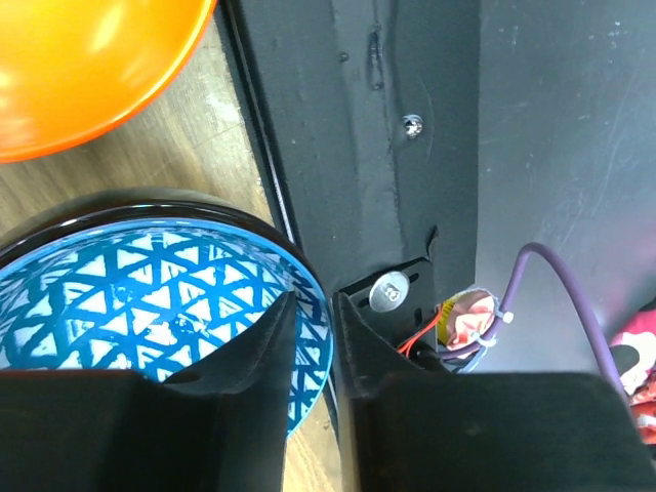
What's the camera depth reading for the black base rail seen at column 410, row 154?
Approximately 0.220 meters

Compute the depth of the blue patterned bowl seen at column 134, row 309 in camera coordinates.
Approximately 0.161 meters

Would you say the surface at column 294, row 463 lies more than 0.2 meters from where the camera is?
Yes

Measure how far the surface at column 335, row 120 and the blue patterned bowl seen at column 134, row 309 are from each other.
Approximately 0.123 meters

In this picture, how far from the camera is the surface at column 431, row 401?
Approximately 0.032 meters

